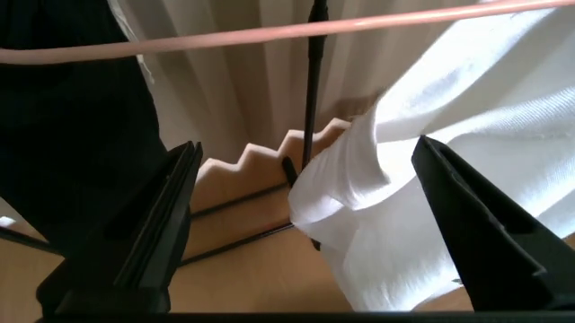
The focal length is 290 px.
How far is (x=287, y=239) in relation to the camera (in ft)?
3.609

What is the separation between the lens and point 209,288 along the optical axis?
39.85 inches

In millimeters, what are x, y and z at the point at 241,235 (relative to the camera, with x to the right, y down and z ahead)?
(-165, 277, 1089)

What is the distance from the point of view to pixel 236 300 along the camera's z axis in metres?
0.992

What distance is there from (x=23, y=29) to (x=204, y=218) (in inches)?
36.95

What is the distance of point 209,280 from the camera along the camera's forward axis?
1026mm

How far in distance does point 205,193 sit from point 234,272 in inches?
13.14

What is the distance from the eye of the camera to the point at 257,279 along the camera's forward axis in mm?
1025

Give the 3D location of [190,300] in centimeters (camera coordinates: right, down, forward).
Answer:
(-32.5, 47.7, 99.3)

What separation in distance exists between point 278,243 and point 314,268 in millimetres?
159

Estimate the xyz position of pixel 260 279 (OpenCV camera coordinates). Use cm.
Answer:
(-8.6, 41.7, 102.5)

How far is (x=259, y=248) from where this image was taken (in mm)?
1084

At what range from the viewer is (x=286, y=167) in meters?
1.206

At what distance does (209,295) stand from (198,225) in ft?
0.836

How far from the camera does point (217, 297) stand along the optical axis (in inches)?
39.22

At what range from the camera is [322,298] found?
3.238ft

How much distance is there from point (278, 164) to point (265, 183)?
0.105 meters
